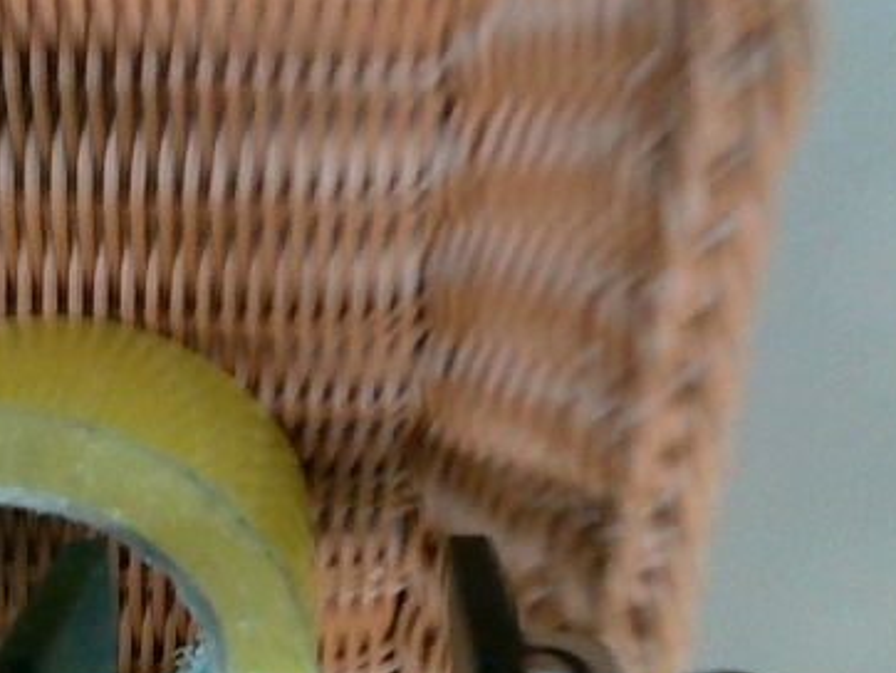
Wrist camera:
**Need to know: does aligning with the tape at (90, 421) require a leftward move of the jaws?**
yes

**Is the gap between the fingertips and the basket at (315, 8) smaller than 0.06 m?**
no

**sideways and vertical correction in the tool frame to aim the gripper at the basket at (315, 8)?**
right by 0.006 m; up by 0.099 m

